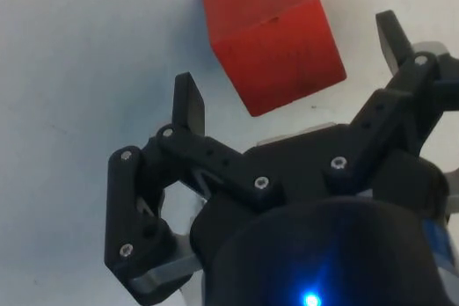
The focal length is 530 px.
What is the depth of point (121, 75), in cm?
29.3
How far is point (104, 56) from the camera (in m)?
0.28
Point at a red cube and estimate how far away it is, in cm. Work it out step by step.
Pixel: (272, 40)
Opposite edges: (216, 55), (322, 9)
Size in the image = √((322 - 216)² + (55 - 9)²) = 116 px
Actual size ≈ 4.7 cm
Distance = focal length · actual size / size in the image = 530 · 4.7 / 116 = 21.5 cm
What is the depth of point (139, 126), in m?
0.32
